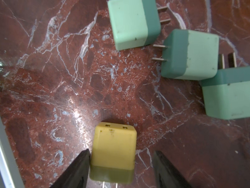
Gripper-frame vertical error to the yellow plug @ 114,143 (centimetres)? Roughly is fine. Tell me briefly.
A correction of 1cm up.
